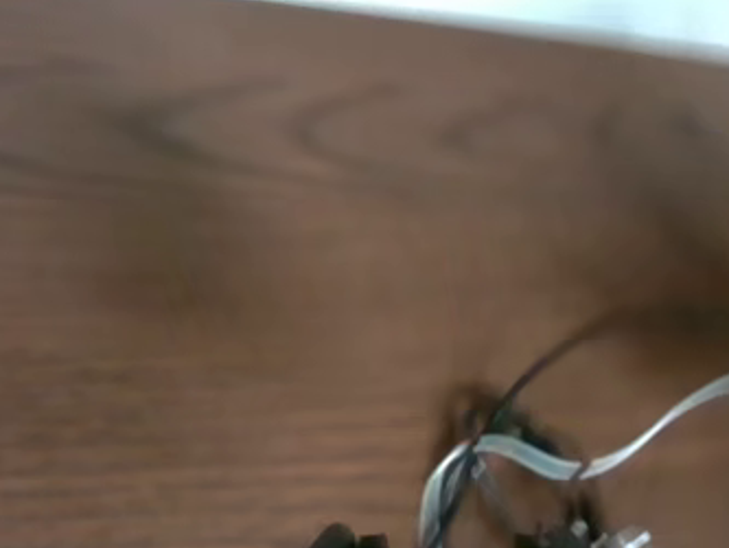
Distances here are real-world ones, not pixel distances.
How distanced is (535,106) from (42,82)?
0.326 m

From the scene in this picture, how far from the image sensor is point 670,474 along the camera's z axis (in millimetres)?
432

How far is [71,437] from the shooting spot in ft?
1.120

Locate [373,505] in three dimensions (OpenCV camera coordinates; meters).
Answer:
(0.005, 0.121, 0.369)

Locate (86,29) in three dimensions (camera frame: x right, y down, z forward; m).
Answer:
(-0.158, -0.140, 0.439)

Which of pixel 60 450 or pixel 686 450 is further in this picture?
pixel 686 450

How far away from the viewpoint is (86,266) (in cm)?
37.8

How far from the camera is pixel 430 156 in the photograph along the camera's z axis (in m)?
0.479

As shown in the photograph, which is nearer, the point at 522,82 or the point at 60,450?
the point at 60,450

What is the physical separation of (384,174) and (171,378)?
0.185 metres

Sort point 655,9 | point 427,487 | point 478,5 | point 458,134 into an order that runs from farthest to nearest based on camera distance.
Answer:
point 655,9, point 478,5, point 458,134, point 427,487

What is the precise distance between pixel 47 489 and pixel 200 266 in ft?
0.434

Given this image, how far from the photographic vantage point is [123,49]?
17.36 inches

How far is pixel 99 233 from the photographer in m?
0.388

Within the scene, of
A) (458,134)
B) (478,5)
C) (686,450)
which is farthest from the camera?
(478,5)

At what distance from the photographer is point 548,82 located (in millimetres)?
550

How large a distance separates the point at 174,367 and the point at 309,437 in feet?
0.253

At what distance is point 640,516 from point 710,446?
0.271 ft

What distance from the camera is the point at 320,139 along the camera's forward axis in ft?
1.499

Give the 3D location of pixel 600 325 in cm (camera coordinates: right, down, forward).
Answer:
(16.0, 3.5, 46.6)

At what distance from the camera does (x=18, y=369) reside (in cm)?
34.8

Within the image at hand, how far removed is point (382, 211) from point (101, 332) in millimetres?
176

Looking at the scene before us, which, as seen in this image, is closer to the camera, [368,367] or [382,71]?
[368,367]
